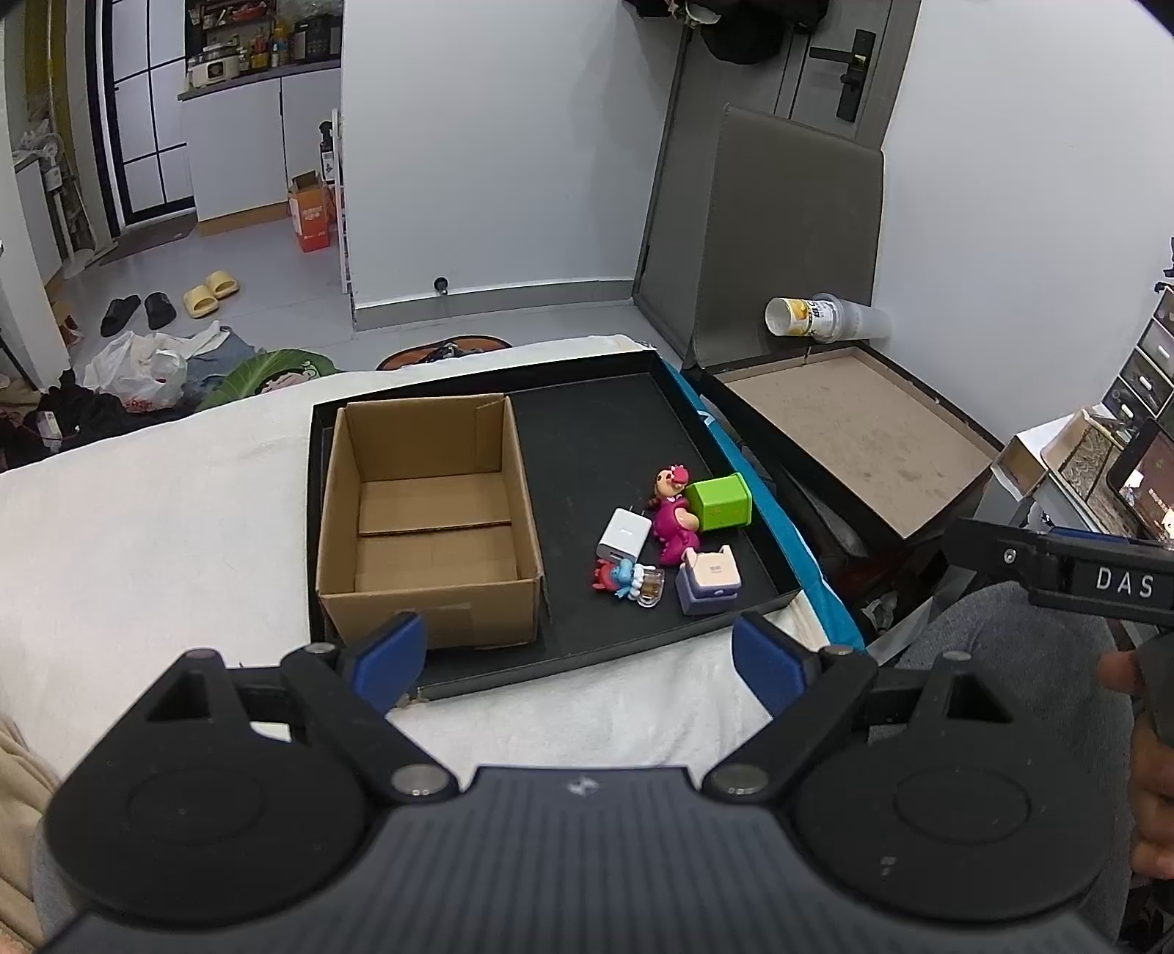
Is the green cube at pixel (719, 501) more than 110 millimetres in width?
no
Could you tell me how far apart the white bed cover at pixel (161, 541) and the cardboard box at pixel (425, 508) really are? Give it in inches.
11.8
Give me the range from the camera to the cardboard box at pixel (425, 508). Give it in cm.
50.3
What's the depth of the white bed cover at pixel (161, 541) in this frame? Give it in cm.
44.2
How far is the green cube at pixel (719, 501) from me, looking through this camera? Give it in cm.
49.4
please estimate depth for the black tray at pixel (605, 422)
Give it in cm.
61.7
